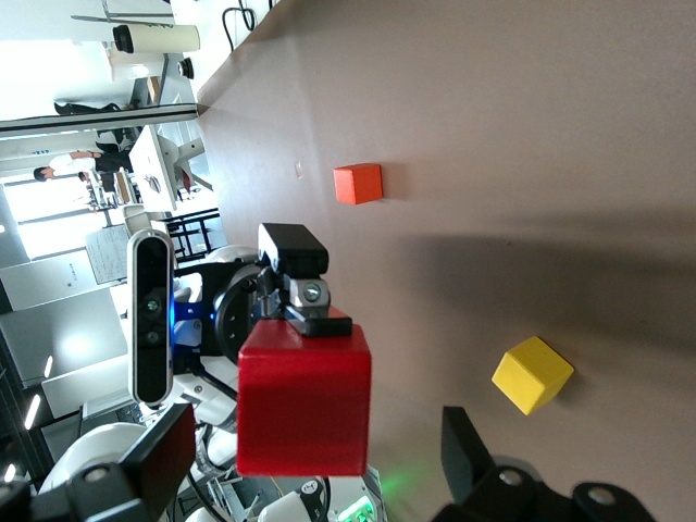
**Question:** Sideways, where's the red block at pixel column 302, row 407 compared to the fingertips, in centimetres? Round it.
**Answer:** Left: 1 centimetre.

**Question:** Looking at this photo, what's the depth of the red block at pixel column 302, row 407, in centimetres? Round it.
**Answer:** 18 centimetres.

